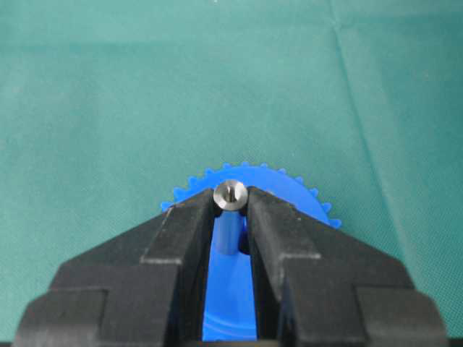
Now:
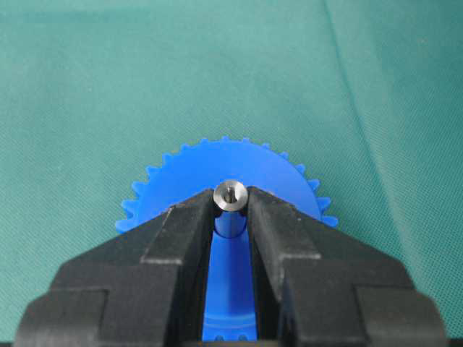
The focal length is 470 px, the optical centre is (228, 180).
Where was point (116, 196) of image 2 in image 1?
[143, 215]
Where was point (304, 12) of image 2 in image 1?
[317, 47]
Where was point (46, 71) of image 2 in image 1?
[80, 99]
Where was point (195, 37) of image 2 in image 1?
[216, 69]
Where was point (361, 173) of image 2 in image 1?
[369, 198]
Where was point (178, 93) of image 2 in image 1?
[200, 121]
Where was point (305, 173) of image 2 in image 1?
[318, 196]
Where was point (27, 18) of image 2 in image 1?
[62, 49]
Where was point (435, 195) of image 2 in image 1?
[438, 219]
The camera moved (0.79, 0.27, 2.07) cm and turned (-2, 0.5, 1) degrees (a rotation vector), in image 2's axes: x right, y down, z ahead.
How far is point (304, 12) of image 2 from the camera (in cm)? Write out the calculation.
Match in image 1: (317, 47)
Lens distortion: small
With the camera's turn undone = (317, 47) rotated by (2, -0.5, -1) degrees = (311, 28)
Parallax in y = 28 - 12 = 16 px
Pixels from centre = 28 - 180 = -152 px
Depth = (focal length * move down - pixels from centre * move ahead) / parallax = (470 * 0.27 - (-152) * 2.07) / 16 = (126.9 - (-314.64)) / 16 = 441.54 / 16 = 27.6 cm
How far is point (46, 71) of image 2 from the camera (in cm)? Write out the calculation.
Match in image 1: (80, 99)
Lens distortion: small
With the camera's turn undone = (80, 99) rotated by (2, -0.5, -1) degrees = (73, 84)
Parallax in x = 73 - 46 = 27 px
Pixels from centre = 73 - 228 = -155 px
Depth = (focal length * move right - pixels from centre * move ahead) / parallax = (470 * 0.79 - (-155) * 2.07) / 27 = (371.3 - (-320.85)) / 27 = 692.15 / 27 = 25.6 cm
